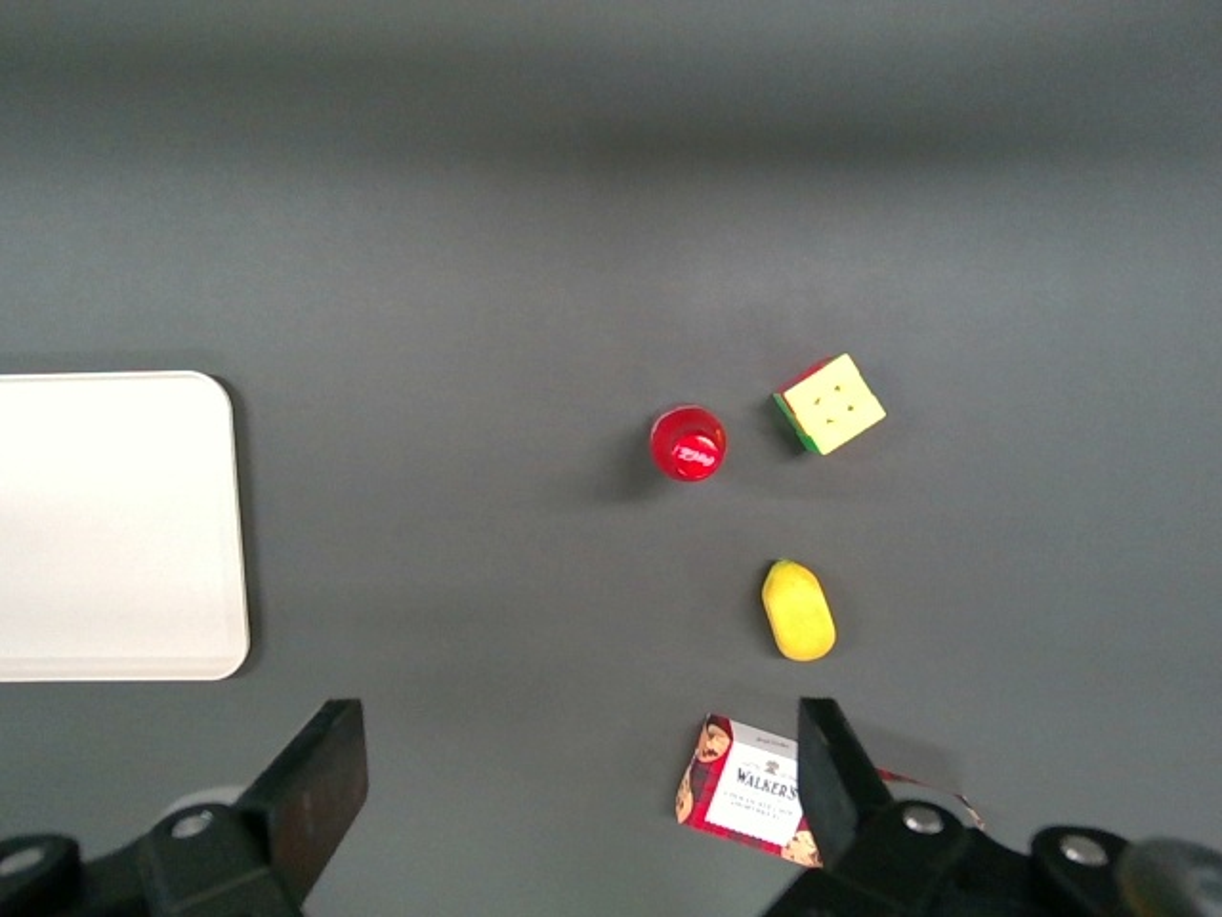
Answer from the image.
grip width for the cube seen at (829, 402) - 6.1 cm.
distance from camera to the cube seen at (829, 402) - 55.2 cm.
